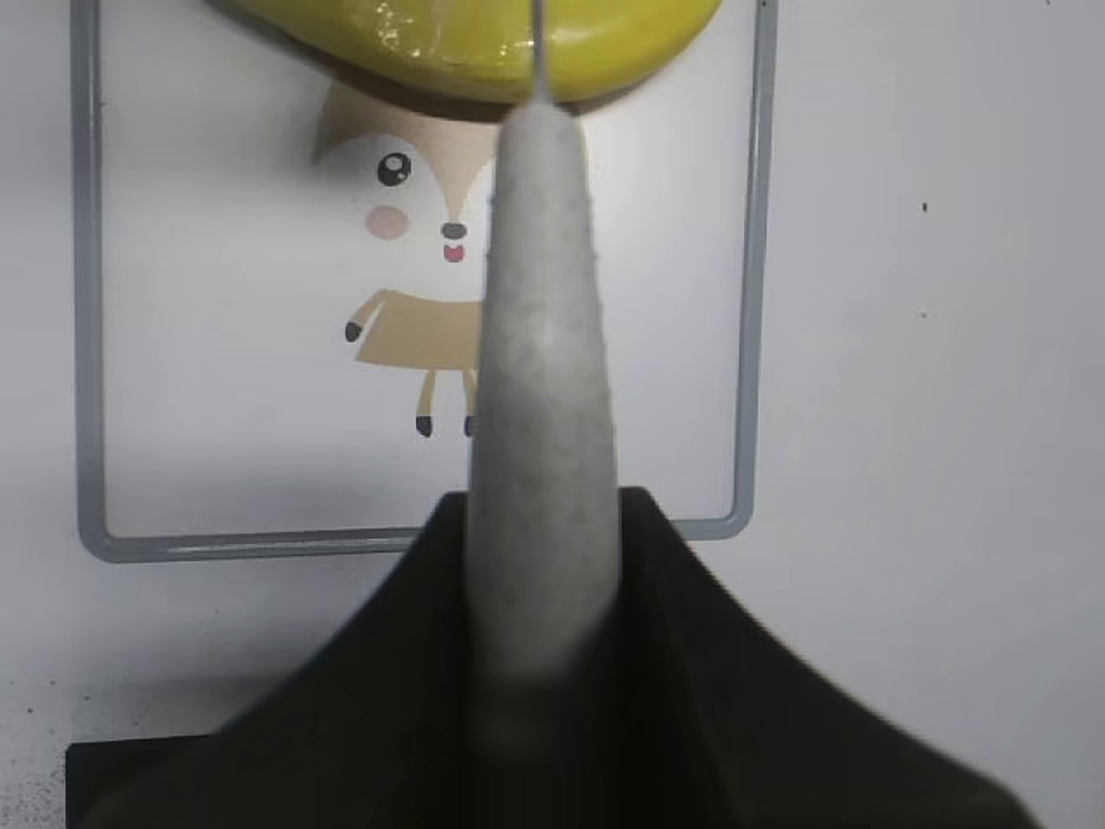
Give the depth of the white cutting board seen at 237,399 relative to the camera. ~27.4 cm
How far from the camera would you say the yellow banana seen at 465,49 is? ~25.0 cm
